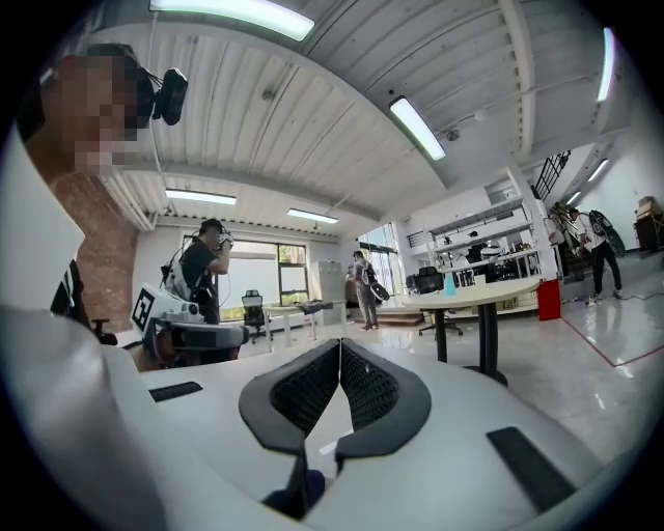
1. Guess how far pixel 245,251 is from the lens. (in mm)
About 4060mm.
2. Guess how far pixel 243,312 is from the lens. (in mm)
About 3644mm.
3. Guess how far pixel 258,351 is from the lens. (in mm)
About 2329mm.
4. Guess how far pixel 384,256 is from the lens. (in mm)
About 6499mm.
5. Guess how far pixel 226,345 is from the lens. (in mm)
About 166mm.
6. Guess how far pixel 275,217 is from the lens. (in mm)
About 3804mm.
